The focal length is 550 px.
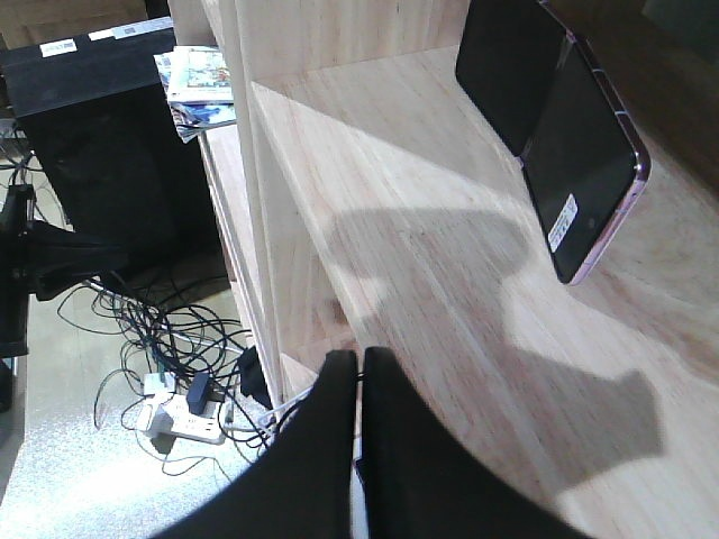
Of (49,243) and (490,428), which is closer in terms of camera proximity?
(490,428)

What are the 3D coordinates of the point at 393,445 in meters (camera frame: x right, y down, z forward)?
(0.005, 0.028, 0.080)

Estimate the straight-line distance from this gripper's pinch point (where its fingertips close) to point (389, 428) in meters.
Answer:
0.037

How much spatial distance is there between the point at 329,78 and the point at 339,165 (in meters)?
0.080

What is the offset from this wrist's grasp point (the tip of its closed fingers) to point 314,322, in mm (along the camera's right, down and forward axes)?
(-46, 44, 455)

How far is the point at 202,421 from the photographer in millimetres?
1266

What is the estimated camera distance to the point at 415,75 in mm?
365

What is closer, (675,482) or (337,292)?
(675,482)

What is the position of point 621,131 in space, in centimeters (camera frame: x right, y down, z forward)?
(9.8, -4.5, 20.8)

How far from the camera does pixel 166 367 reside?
4.510 feet

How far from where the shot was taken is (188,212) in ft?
4.758

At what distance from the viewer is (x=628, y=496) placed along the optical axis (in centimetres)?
20.1

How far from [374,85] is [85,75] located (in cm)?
103.5

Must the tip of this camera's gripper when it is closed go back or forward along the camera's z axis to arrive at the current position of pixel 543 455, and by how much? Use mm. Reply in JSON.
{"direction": "forward", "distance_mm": 88}

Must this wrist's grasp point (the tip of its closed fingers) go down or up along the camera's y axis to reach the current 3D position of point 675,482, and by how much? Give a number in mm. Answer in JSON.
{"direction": "down", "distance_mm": 55}

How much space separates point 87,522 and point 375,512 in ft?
4.346

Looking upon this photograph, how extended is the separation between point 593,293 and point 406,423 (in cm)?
20.2

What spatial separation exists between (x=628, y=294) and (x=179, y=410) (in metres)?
1.201

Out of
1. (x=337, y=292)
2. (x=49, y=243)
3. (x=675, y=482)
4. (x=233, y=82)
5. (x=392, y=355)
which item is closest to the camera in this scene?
(x=392, y=355)

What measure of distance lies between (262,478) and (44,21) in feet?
5.923

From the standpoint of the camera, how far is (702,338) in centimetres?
24.7

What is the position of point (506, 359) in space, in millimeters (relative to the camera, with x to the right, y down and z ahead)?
(62, 46, 233)

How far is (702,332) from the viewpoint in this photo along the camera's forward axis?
249 mm

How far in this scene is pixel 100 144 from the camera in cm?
119.1

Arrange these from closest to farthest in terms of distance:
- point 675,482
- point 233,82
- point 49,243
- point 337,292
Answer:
point 675,482 < point 337,292 < point 233,82 < point 49,243

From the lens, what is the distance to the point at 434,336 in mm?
238

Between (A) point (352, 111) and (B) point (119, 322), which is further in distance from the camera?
(B) point (119, 322)
